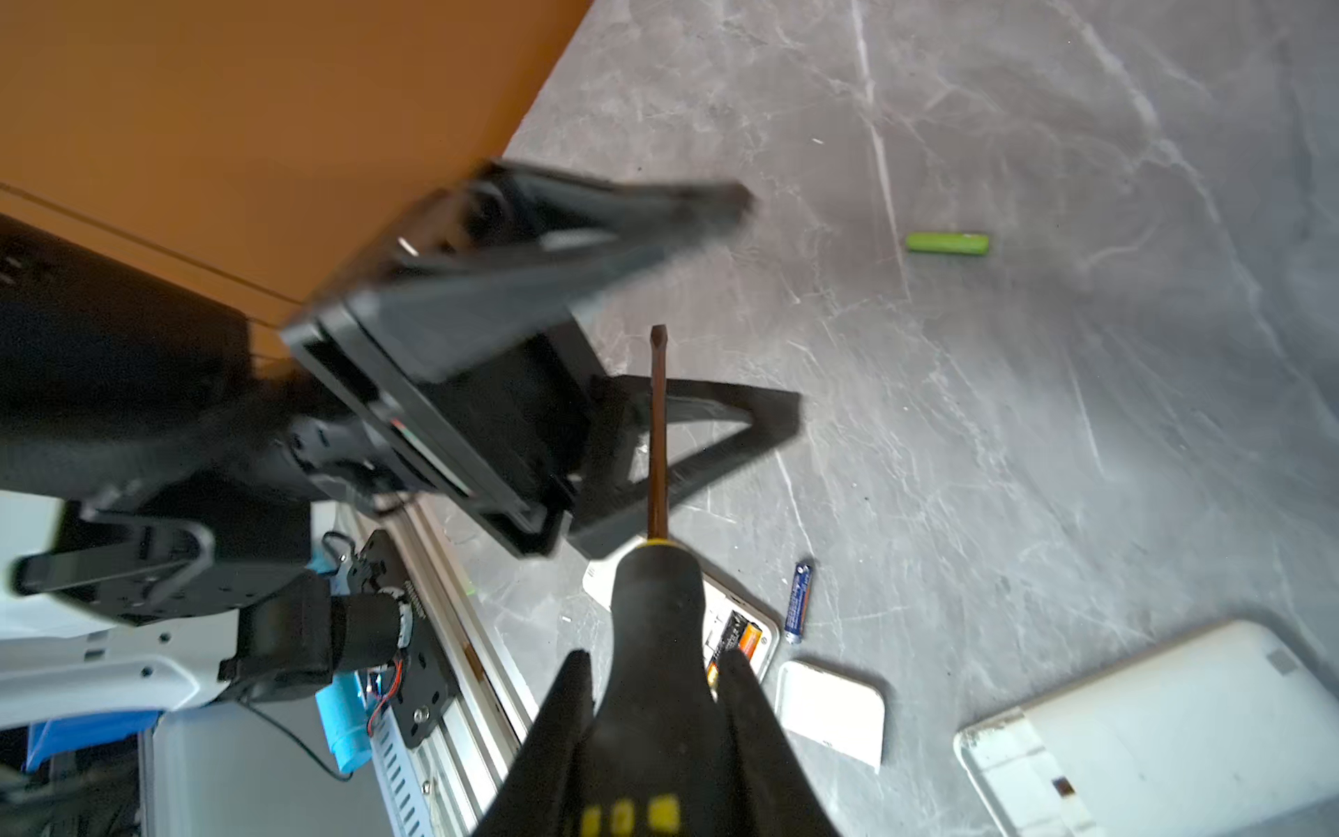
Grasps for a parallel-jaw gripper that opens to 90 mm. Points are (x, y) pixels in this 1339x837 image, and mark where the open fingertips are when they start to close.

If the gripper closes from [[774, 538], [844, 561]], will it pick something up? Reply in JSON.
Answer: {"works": false, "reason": "slips"}

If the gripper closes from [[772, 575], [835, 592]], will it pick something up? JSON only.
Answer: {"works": true}

